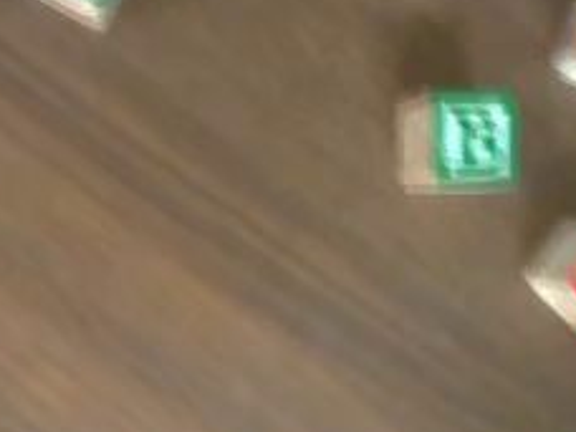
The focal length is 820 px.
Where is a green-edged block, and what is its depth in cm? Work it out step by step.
Position in the image: (476, 122)
Endpoints: (474, 92), (474, 190)
Span in the image = 190 − 92 = 98 px
Real span ≈ 3.3 cm
Distance = focal length × real span / span in the image = 820 × 3.3 / 98 = 27.6 cm
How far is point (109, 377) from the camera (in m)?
0.30
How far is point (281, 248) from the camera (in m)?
0.30
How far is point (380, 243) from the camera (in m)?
0.31
